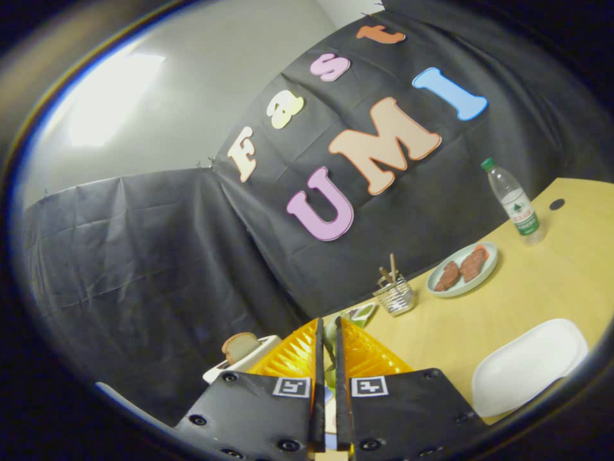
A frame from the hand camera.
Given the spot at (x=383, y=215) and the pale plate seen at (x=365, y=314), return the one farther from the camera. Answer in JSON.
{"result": "spot at (x=383, y=215)"}
